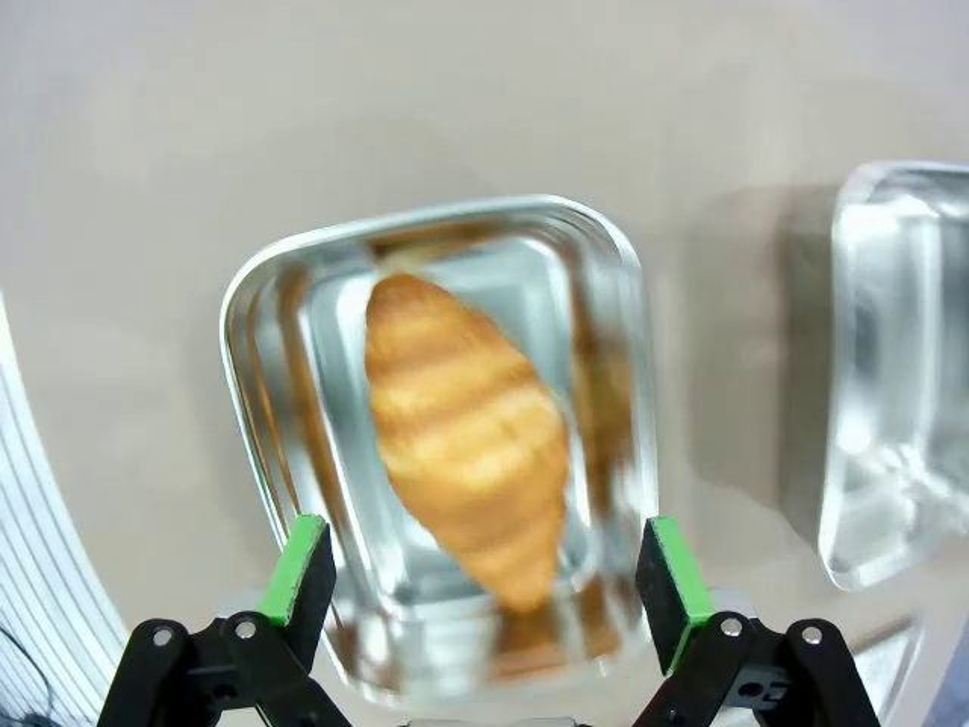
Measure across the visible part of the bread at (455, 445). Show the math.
True size ≈ 6.4 cm
Edge pixels: (392, 487), (545, 388)
Size in the image = √((545 − 392)² + (487 − 388)²) = 182 px
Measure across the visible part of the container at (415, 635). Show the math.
True size ≈ 12.9 cm
Edge pixels: (257, 480), (653, 423)
Size in the image = √((653 − 257)² + (480 − 423)²) = 400 px
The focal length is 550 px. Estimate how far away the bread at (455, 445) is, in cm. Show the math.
Distance = focal length × true size ÷ size in the image = 550 × 6.4 ÷ 182 = 19.3 cm
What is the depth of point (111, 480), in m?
0.222
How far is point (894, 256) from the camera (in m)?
0.217
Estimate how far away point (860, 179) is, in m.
0.155
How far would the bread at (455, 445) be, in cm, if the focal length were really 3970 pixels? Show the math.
Distance = focal length × true size ÷ size in the image = 3970 × 6.4 ÷ 182 = 139.6 cm
